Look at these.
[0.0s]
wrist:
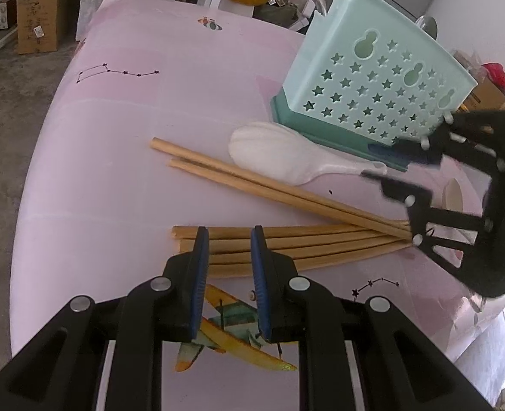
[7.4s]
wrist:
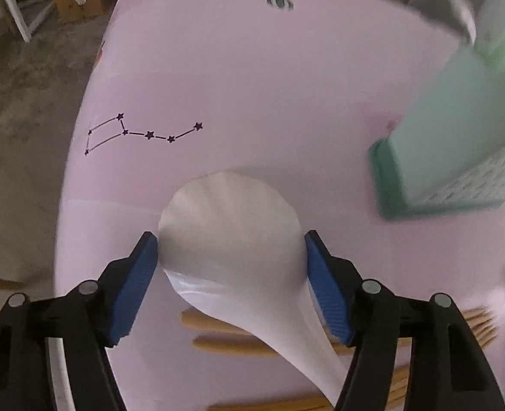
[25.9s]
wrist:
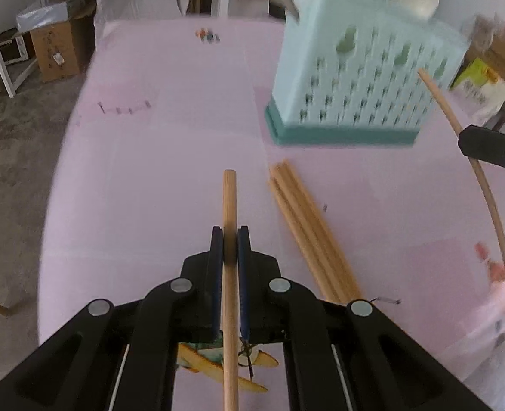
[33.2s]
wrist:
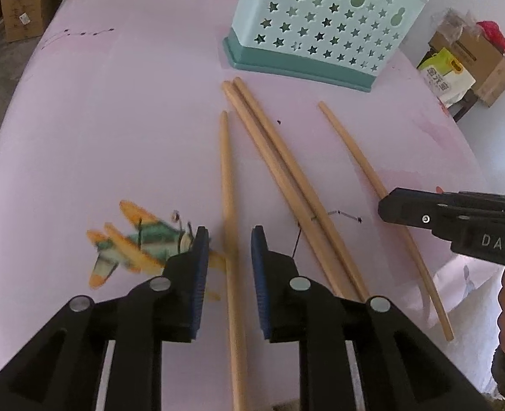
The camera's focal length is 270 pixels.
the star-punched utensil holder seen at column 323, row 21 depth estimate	18.9cm
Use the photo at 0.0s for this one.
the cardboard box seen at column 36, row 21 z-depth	65.2cm
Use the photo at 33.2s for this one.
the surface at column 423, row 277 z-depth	17.2cm
